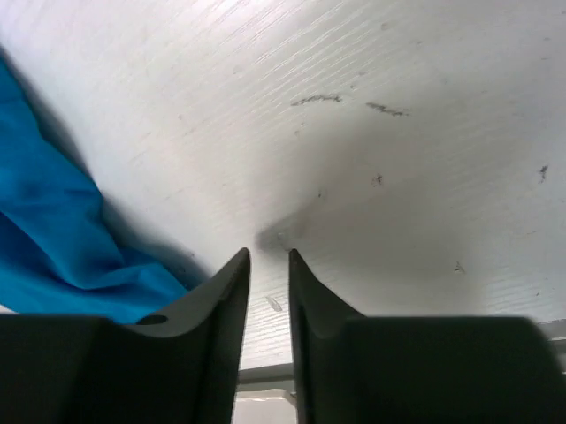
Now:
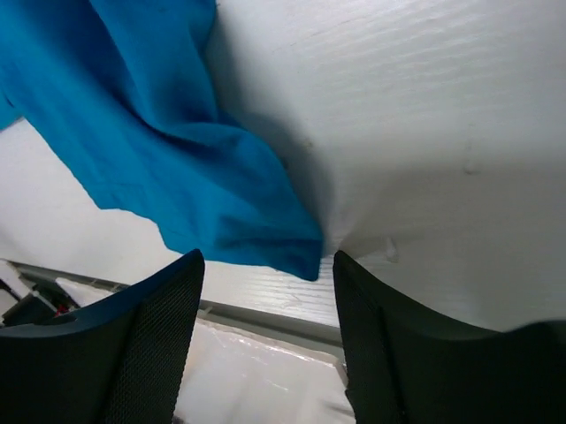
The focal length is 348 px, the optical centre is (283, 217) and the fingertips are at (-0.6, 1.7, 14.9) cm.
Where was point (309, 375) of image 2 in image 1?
[271, 413]
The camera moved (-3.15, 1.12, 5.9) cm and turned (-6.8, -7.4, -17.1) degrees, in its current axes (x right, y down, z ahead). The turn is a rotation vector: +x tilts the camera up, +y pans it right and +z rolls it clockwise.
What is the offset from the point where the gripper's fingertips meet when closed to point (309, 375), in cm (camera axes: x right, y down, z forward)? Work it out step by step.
Match in image 1: (271, 413)
Lens distortion: small
Without the rotation = (271, 413) rotated by (6.8, 7.4, 17.1) degrees = (267, 357)
Parallax in x = 267 - 309 = -42 px
Pixels from centre = 267 - 283 = -16 px
Depth = (focal length × move right - pixels from centre × move ahead) / parallax = (348 × (-3.15) - (-16) × 5.9) / (-42) = (-1096.2 - (-94.4)) / (-42) = -1001.8 / (-42) = 23.9 cm
Right of the camera ≈ 1.8 cm
Down from the camera ≈ 11.1 cm
From the fingertips = (right, down, depth) - fingertips = (1.8, 11.1, 23.9) - (-0.6, 1.7, 14.9) = (2.4, 9.4, 9.0) cm
Between the fingers? no
